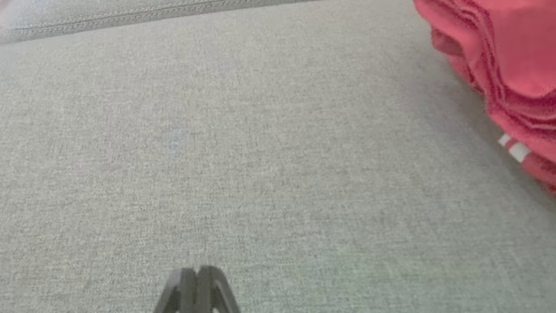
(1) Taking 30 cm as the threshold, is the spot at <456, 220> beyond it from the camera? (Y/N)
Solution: N
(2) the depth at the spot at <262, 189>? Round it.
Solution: 21 cm
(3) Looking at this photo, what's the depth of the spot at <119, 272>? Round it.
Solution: 17 cm
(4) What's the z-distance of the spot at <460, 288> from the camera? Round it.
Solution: 17 cm
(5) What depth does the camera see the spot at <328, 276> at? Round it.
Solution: 17 cm
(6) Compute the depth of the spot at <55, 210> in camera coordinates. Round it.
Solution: 19 cm
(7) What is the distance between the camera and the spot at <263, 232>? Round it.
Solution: 19 cm
